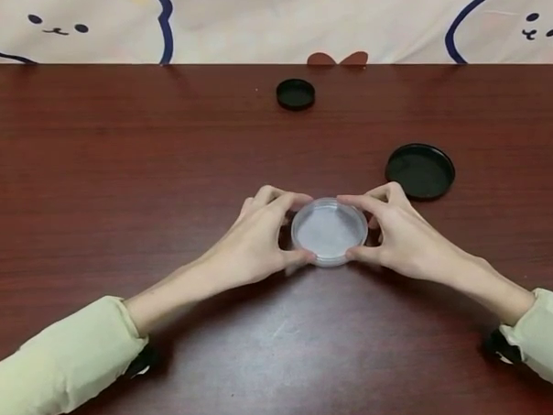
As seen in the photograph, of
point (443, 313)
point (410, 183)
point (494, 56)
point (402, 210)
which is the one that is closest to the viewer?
point (402, 210)

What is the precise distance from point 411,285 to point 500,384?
5.38 inches

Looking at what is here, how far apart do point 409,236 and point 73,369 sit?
0.940 ft

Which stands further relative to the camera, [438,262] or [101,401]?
[101,401]

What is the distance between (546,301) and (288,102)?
0.400m

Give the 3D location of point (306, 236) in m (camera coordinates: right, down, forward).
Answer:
(0.035, 0.036, 0.497)

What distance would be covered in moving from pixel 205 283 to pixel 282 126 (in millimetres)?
285

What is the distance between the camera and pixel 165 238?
1.632ft

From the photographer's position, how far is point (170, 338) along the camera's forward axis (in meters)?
0.455

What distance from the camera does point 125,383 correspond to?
0.438 m

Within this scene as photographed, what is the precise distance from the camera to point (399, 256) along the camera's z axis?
0.392m

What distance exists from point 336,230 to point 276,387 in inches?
7.64

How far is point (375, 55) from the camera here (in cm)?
61.0

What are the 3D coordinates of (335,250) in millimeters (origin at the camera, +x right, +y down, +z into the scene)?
(68, 55, 495)

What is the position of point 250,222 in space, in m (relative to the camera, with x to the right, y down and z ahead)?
(-0.023, 0.015, 0.412)

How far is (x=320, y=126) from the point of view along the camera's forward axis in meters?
0.574

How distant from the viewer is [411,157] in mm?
526

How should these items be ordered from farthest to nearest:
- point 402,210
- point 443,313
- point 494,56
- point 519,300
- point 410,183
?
point 494,56 > point 410,183 > point 443,313 > point 402,210 > point 519,300

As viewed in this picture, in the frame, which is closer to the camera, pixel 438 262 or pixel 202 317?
pixel 438 262

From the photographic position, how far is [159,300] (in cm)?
36.0

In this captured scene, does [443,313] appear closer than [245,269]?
No

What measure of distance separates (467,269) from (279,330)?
0.662 ft

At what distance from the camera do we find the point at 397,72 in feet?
2.040
